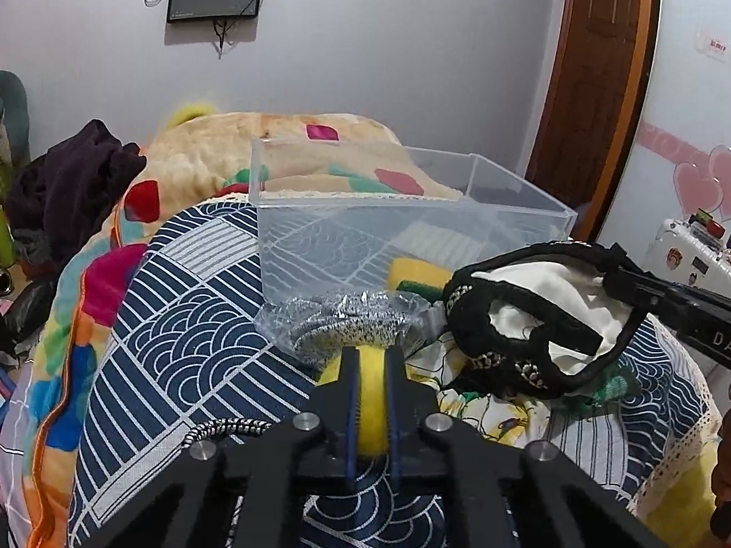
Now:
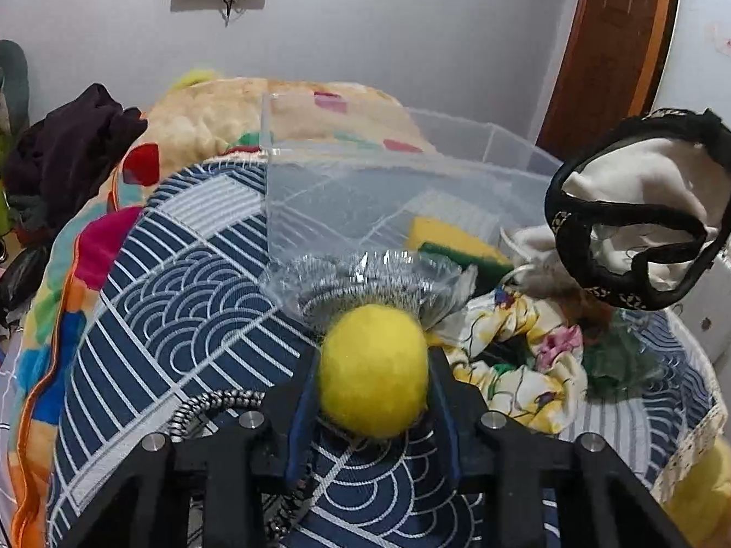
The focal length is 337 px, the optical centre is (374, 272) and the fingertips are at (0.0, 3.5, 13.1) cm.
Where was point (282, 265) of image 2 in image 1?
[275, 305]
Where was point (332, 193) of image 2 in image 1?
[322, 232]
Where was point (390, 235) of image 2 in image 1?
[375, 272]
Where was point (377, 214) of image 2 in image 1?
[364, 251]
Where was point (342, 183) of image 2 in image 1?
[333, 221]
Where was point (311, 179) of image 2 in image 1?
[302, 219]
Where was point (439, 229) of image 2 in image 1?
[417, 267]
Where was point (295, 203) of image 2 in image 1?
[287, 243]
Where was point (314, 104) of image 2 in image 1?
[307, 139]
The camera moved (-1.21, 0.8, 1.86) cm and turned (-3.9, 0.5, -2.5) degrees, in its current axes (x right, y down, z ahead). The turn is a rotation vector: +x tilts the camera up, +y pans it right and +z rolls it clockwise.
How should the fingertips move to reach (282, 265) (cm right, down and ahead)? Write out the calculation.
Same point in image 1: (275, 305)
Lens distortion: too large to triangulate
Depth ≈ 15.6 cm
Right of the camera = (x − centre x) × depth ÷ focal length = (282 − 374) × 15.6 ÷ 337 = -4.3 cm
Down from the camera = (y − centre y) × depth ÷ focal length = (265 − 272) × 15.6 ÷ 337 = -0.3 cm
Offset = (right, down, depth) − fingertips = (-4.3, -0.3, 15.6) − (0.0, 3.5, 13.1) = (-4.3, -3.8, 2.5) cm
If I closed now, would that point be between the fingertips? no
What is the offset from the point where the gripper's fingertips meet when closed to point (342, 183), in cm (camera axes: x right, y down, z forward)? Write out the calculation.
Same point in image 1: (333, 221)
Lens distortion: too large to triangulate
Depth ≈ 16.9 cm
Right of the camera = (x − centre x) × depth ÷ focal length = (342 − 374) × 16.9 ÷ 337 = -1.6 cm
Down from the camera = (y − centre y) × depth ÷ focal length = (183 − 272) × 16.9 ÷ 337 = -4.5 cm
Offset = (right, down, depth) − fingertips = (-1.6, -4.5, 16.9) − (0.0, 3.5, 13.1) = (-1.6, -8.0, 3.8) cm
If I closed now, would that point be between the fingertips? no
